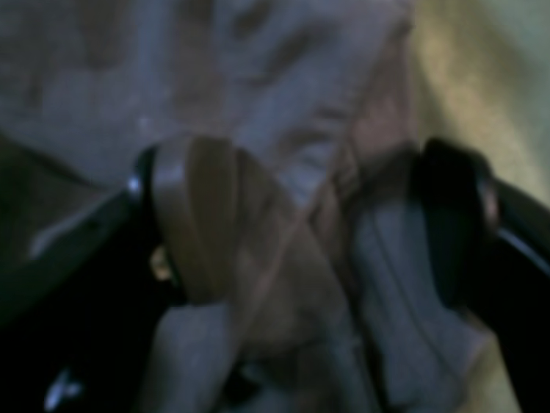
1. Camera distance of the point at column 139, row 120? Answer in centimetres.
10.5 cm
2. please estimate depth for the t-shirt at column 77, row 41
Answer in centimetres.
10.2 cm
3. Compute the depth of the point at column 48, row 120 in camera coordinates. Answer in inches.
4.4 in
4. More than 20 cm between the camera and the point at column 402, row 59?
nope
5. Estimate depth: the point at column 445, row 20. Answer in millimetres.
107 mm
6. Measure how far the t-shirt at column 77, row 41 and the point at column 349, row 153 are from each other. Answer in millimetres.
70 mm
